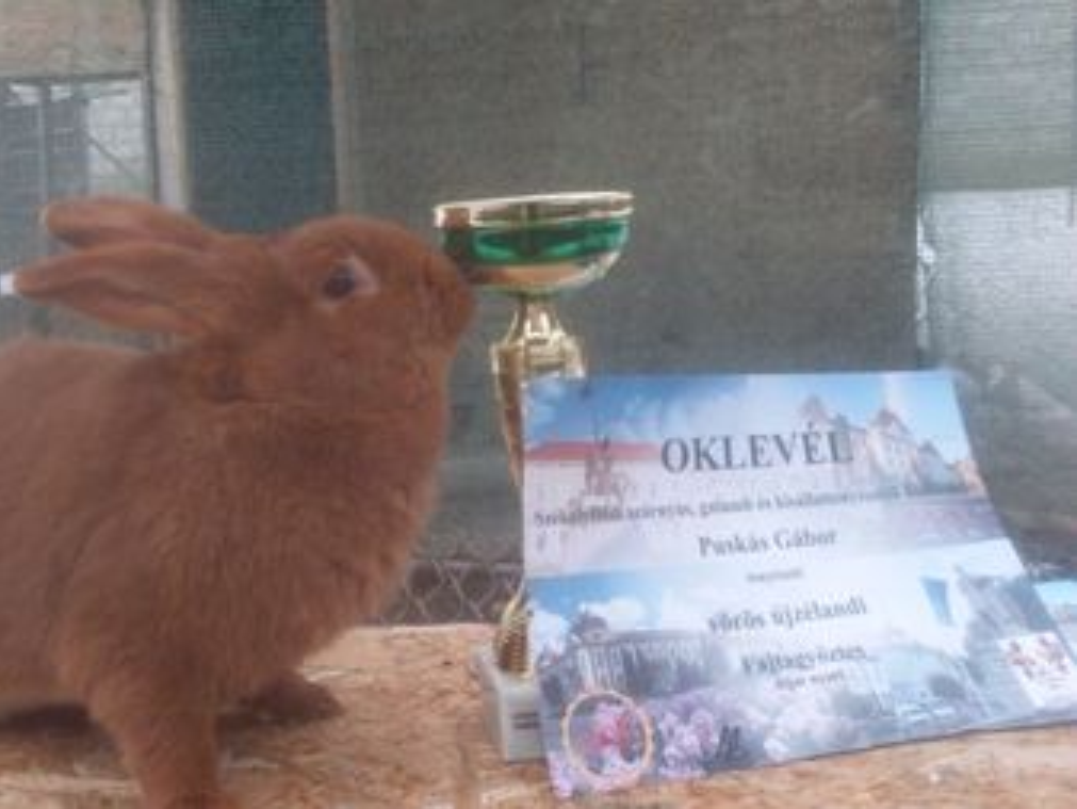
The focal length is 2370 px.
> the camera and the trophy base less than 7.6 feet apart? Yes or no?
yes
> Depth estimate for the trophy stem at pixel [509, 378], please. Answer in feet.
approximately 4.5 feet
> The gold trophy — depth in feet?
approximately 4.5 feet
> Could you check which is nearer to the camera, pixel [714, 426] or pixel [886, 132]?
pixel [714, 426]
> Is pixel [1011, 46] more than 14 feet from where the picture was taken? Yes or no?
no
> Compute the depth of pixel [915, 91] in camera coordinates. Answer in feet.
approximately 6.2 feet
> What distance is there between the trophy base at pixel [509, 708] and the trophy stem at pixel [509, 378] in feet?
approximately 0.6 feet
